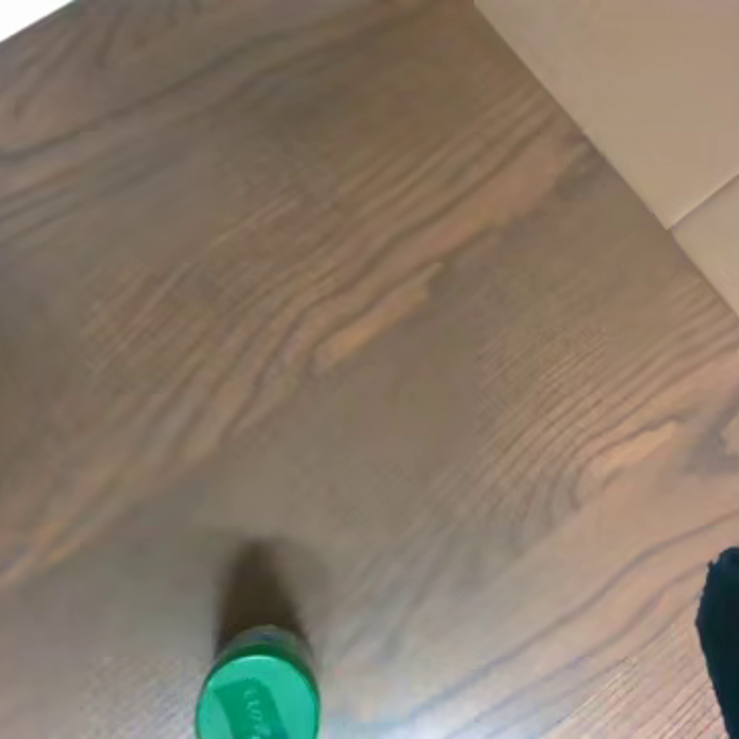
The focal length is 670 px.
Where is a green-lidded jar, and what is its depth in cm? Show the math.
Position in the image: (257, 705)
Edge pixels: (206, 682), (315, 682)
Span in pixels = 315 − 206 = 109 px
True span ≈ 5.7 cm
Distance from the camera = focal length × true span ÷ span in pixels = 670 × 5.7 ÷ 109 = 35.0 cm
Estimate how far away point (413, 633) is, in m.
0.439
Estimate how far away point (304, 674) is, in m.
0.358
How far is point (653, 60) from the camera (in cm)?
41.9
